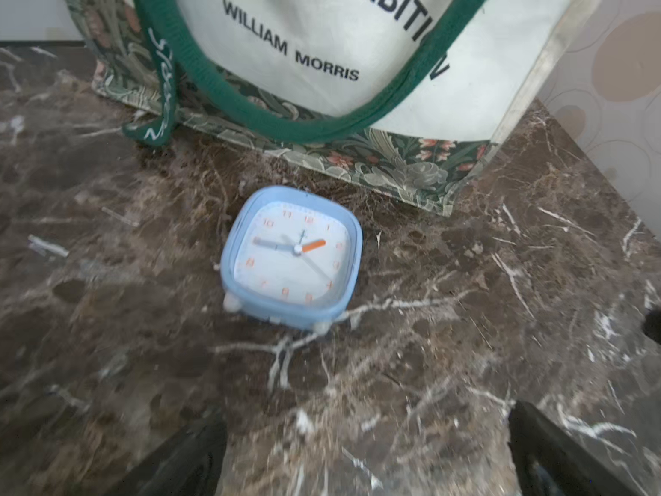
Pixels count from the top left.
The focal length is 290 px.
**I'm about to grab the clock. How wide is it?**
around 0.091 metres

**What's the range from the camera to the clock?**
around 0.211 metres

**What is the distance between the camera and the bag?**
around 0.151 metres

